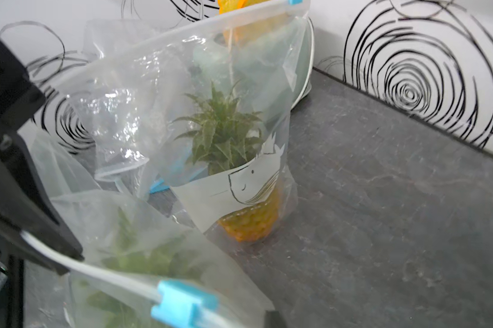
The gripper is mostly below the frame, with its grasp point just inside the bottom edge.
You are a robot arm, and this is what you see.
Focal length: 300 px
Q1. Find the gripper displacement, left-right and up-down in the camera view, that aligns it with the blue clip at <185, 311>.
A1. 14 millimeters to the left, 14 millimeters up

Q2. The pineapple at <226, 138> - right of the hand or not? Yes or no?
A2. No

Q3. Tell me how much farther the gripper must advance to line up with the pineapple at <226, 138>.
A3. 241 millimeters

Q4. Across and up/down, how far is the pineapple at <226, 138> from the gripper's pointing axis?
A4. 11 millimeters to the left, 43 millimeters down

